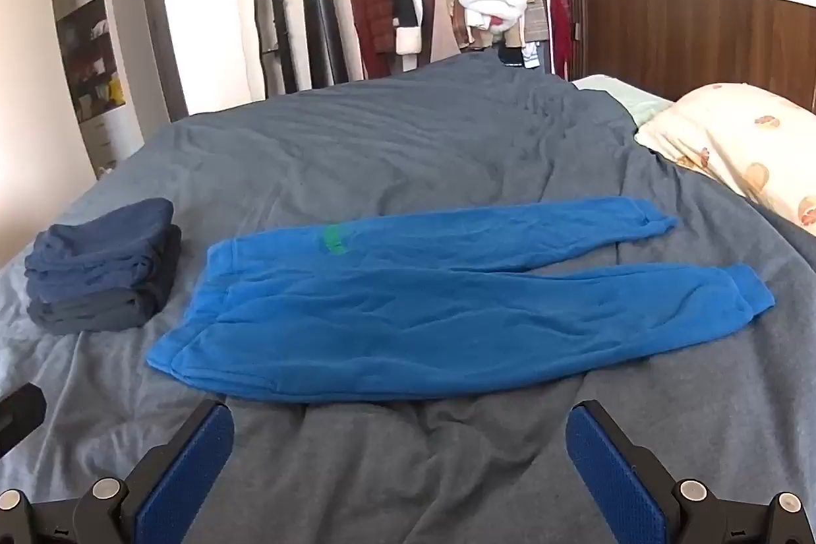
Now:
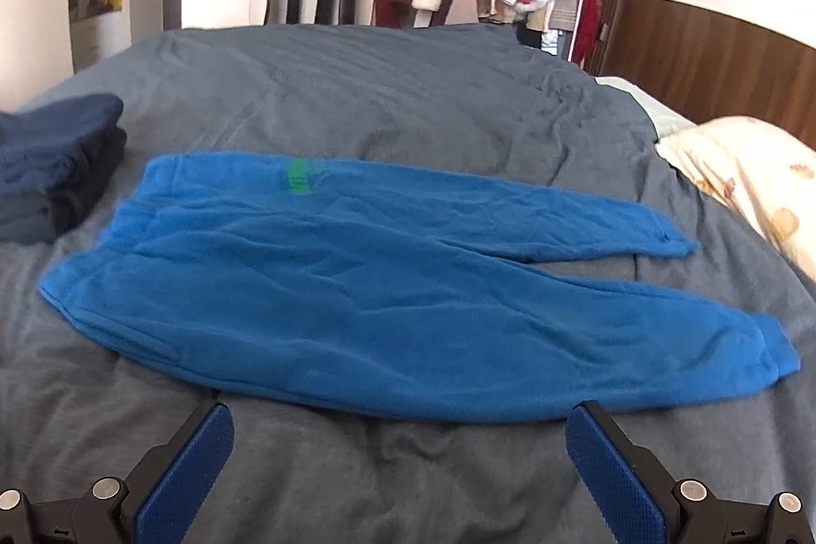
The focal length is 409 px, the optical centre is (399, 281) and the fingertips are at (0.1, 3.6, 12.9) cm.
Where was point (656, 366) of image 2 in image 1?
[633, 328]
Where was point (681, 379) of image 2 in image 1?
[654, 333]
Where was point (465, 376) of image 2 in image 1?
[480, 361]
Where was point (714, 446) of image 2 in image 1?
[686, 378]
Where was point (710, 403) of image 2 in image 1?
[686, 348]
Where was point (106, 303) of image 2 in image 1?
[209, 360]
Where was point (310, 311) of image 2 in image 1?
[362, 337]
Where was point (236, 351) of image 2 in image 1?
[315, 374]
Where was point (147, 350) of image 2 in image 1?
[249, 386]
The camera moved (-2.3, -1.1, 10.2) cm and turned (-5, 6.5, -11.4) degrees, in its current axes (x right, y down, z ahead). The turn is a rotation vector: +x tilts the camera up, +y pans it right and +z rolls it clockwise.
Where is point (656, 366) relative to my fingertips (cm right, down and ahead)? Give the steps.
In image 1: (633, 328)
Lens distortion: too large to triangulate
Depth by eye ~ 25.2 cm
Right of the camera ~ 18.8 cm
Down from the camera ~ 6.3 cm
From the fingertips = (right, down, depth) - fingertips = (18.8, 6.3, 25.2) - (0.1, 3.6, 12.9) = (18.7, 2.7, 12.3) cm
Between the fingers? no
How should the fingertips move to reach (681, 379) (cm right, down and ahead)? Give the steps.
In image 1: (654, 333)
Lens distortion: too large to triangulate
Depth by eye ~ 23.7 cm
Right of the camera ~ 20.3 cm
Down from the camera ~ 7.1 cm
From the fingertips = (right, down, depth) - fingertips = (20.3, 7.1, 23.7) - (0.1, 3.6, 12.9) = (20.2, 3.5, 10.8) cm
Between the fingers? no
